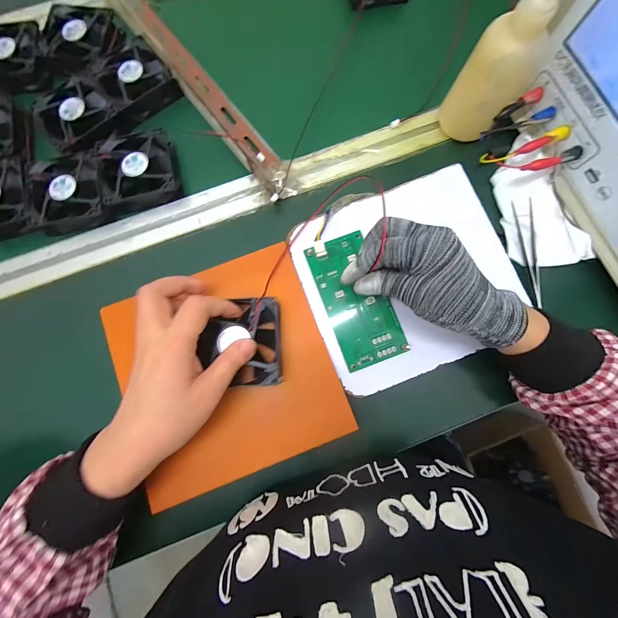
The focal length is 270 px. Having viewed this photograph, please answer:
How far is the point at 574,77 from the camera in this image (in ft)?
0.848

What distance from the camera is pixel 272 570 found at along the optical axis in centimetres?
17.3

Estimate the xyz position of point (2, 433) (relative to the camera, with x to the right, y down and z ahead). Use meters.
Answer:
(-0.403, 0.164, 0.360)

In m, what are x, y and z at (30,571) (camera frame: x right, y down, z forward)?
(-0.183, 0.173, 0.180)

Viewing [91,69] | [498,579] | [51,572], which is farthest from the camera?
[91,69]

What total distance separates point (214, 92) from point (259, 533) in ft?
1.515

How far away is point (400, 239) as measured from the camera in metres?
0.215

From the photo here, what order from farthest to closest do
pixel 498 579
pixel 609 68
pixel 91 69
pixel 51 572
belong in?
pixel 91 69 → pixel 609 68 → pixel 51 572 → pixel 498 579

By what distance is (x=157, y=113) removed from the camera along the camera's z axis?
0.339 m

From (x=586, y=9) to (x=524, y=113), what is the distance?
0.267ft

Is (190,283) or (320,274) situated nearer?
(190,283)

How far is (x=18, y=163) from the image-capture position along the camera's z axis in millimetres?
312

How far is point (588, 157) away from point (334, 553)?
0.412 meters

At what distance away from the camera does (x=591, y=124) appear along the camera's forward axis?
0.257 m

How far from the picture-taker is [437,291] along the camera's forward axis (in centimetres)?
21.0

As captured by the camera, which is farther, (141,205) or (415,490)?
(141,205)

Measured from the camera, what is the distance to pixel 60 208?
0.305 meters

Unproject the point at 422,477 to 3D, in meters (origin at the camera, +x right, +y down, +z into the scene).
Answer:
(0.087, 0.130, 0.212)

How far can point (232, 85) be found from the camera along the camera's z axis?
44.7cm

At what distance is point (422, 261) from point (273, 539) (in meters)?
0.227

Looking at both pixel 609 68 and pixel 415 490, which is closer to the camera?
pixel 415 490

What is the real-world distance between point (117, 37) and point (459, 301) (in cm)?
52.0

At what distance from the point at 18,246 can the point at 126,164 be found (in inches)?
6.61
